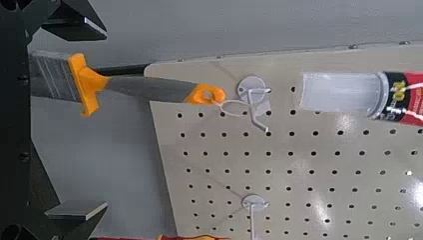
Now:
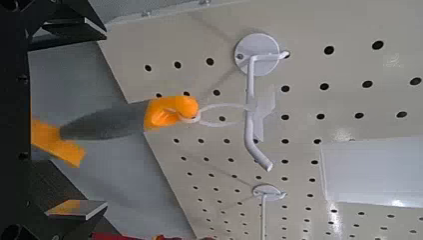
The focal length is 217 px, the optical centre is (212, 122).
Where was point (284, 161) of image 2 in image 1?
[268, 171]
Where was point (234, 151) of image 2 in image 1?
[231, 162]
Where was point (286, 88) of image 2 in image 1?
[269, 112]
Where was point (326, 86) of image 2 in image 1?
[294, 112]
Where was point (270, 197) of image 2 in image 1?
[256, 207]
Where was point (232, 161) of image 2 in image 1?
[228, 172]
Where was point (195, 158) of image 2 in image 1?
[198, 170]
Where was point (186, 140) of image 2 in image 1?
[193, 153]
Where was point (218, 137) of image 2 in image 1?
[220, 150]
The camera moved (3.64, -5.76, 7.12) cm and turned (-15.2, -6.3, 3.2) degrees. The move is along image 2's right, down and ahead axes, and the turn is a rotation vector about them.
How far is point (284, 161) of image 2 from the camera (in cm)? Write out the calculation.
Same point in image 1: (268, 171)
Lens distortion: small
Without the rotation = (268, 171) rotated by (15.2, 6.3, -3.2) degrees = (294, 109)
Shift in y = 109 - 161 = -52 px
Pixels from centre = 109 - 122 = -13 px
Depth = (focal length · move down - pixels from centre · move ahead) / shift = (217 · (-5.76) - (-13) · 7.12) / (-52) = (-1249.92 - (-92.56)) / (-52) = -1157.36 / (-52) = 22.3 cm
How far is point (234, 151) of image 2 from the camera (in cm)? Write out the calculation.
Same point in image 1: (231, 162)
Lens distortion: small
Without the rotation = (231, 162) rotated by (15.2, 6.3, -3.2) degrees = (256, 102)
Shift in y = 102 - 151 = -49 px
Pixels from centre = 102 - 122 = -20 px
Depth = (focal length · move down - pixels from centre · move ahead) / shift = (217 · (-5.76) - (-20) · 7.12) / (-49) = (-1249.92 - (-142.4)) / (-49) = -1107.52 / (-49) = 22.6 cm
